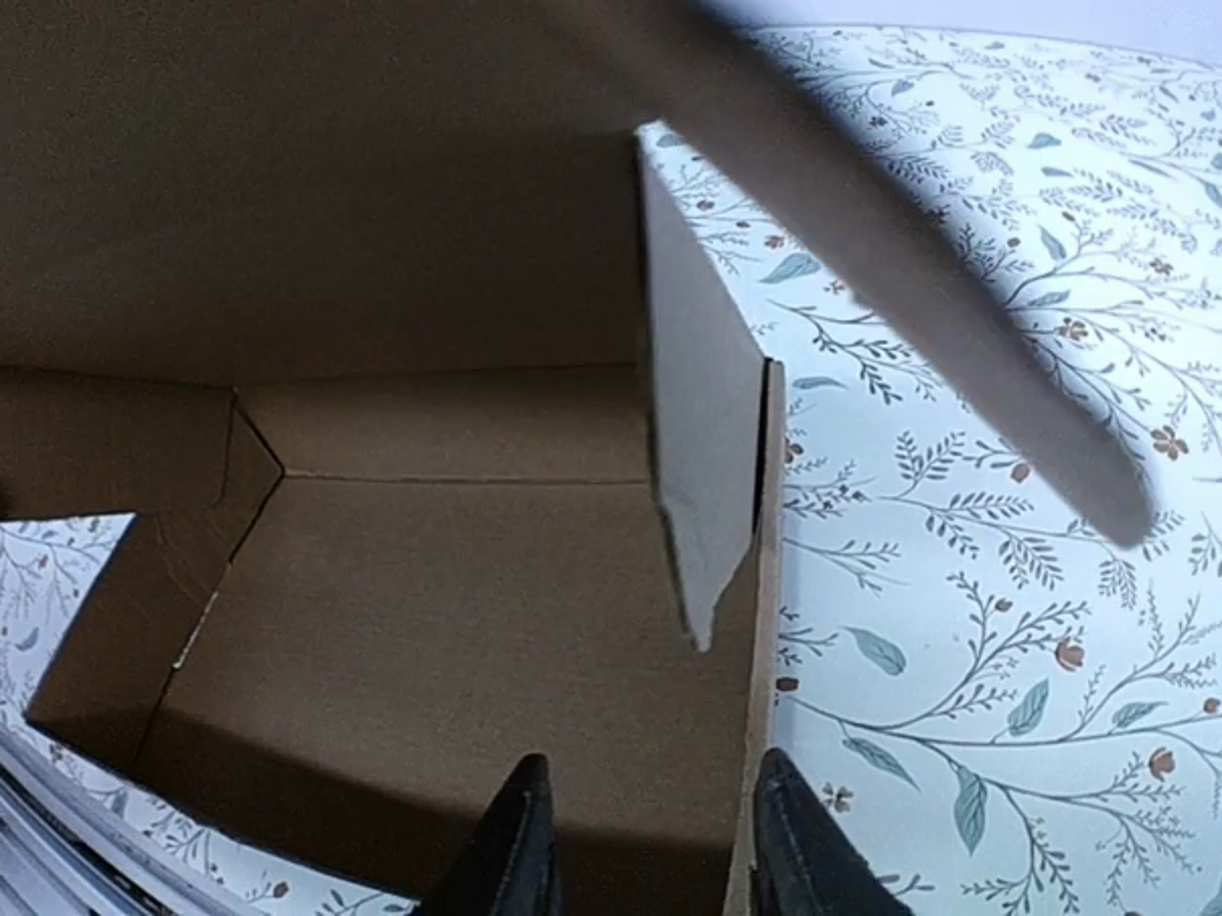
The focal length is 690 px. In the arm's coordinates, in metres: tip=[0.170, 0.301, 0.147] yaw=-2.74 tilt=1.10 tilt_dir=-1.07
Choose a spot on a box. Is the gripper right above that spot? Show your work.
Box: pixel (544, 521)
Spot straight below the gripper: (733, 833)
Offset right in the image ≈ -0.068 m
Offset up in the image ≈ 0.124 m
Image right, in the arm's axes = (cos(yaw), sin(yaw)) = (cos(-2.74), sin(-2.74)) = (-0.920, -0.391)
Image up, in the arm's axes = (-sin(yaw), cos(yaw)) = (0.391, -0.920)
Move = offset right × image right + offset up × image up = -0.068 × (-0.920, -0.391) + 0.124 × (0.391, -0.920) = (0.111, -0.087) m
New position = tip + move = (0.170, 0.301) + (0.111, -0.087) = (0.281, 0.214) m
Length of the move = √(0.111² + (-0.087)²) = 0.141 m
Lined up (within 0.02 m)? 0.141 ≥ 0.02, so no
